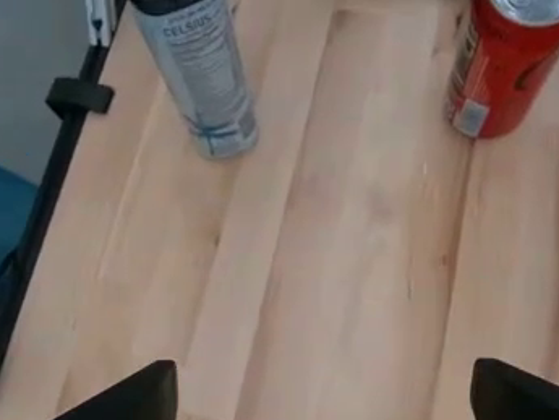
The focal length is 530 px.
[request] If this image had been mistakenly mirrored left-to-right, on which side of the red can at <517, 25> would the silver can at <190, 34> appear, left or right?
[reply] Right
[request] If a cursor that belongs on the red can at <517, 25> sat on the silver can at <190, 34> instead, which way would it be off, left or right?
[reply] Left
